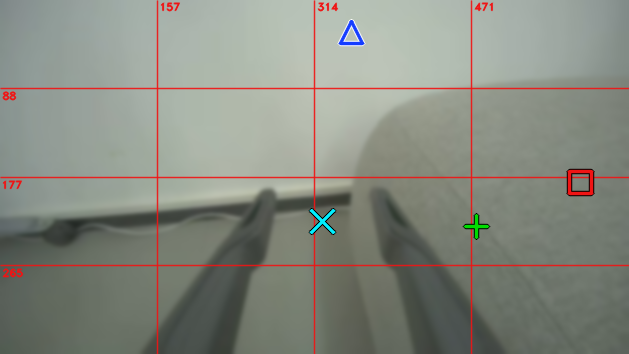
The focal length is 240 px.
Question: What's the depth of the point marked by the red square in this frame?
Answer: That's 12.1cm.

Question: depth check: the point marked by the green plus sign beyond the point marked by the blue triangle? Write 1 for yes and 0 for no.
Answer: 0

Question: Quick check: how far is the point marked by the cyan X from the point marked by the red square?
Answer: It comes to 43.0cm.

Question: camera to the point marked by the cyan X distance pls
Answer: About 52.3cm.

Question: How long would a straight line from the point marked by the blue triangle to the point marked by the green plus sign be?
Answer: They're about 33.4cm apart.

